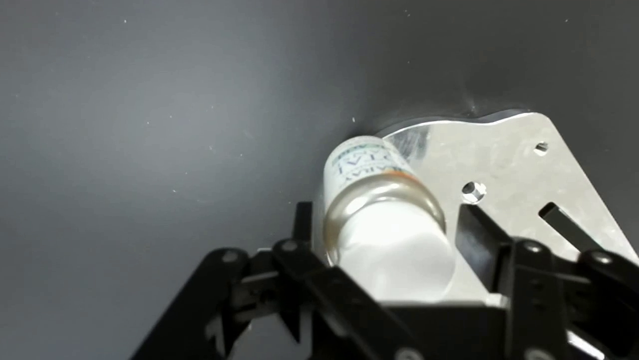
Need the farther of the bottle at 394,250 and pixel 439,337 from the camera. bottle at 394,250
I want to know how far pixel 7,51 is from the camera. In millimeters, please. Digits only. 221
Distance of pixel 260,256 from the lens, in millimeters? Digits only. 124
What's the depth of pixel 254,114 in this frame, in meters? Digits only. 0.231
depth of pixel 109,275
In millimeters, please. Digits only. 268
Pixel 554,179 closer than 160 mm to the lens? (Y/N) N
